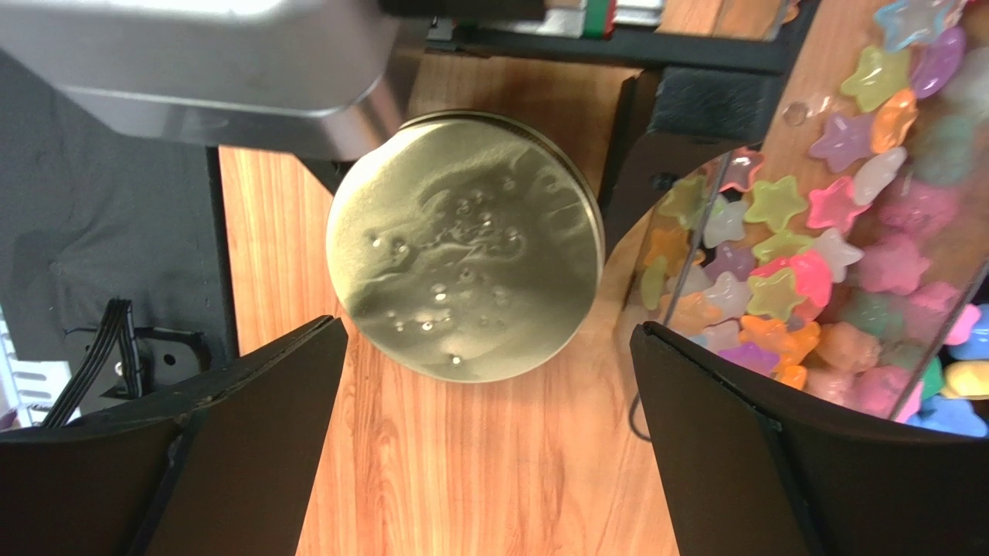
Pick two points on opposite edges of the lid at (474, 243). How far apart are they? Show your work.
Physical size ≈ 8.2 cm
Edge pixels: (362, 333), (573, 164)
Size in the image = √((573 - 362)² + (333 - 164)²) = 270 px
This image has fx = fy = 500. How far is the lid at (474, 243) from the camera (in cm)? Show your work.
Depth = focal length · physical size / size in the image = 500 · 8.2 / 270 = 15.2 cm
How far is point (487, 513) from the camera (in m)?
0.264
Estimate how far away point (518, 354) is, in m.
0.152
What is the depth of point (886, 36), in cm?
16.8
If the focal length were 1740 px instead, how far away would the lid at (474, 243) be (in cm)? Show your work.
Depth = focal length · physical size / size in the image = 1740 · 8.2 / 270 = 52.8 cm
